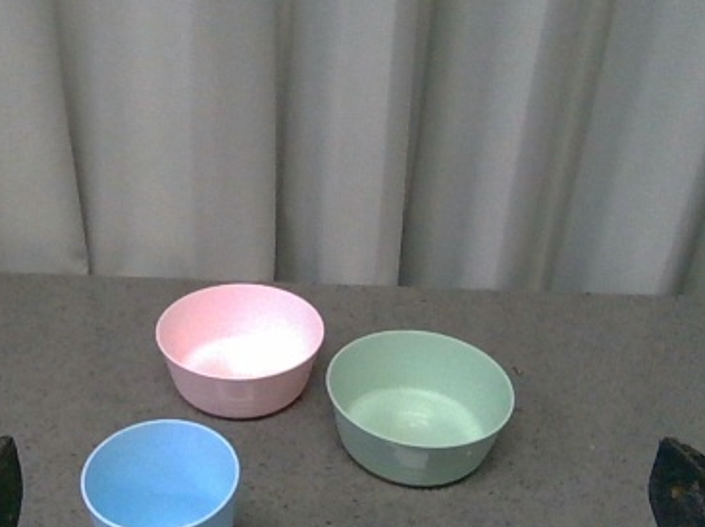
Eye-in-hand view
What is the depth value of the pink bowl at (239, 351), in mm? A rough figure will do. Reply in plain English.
The depth of the pink bowl at (239, 351) is 595 mm.
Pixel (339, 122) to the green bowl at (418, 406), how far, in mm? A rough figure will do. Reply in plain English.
The straight-line distance between pixel (339, 122) and the green bowl at (418, 406) is 244 mm.
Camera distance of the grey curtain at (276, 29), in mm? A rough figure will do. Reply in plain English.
The distance between the lens and the grey curtain at (276, 29) is 611 mm.
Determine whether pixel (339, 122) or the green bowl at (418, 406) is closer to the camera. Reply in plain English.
In this photo, of pixel (339, 122) and the green bowl at (418, 406), the one closer to the camera is the green bowl at (418, 406).
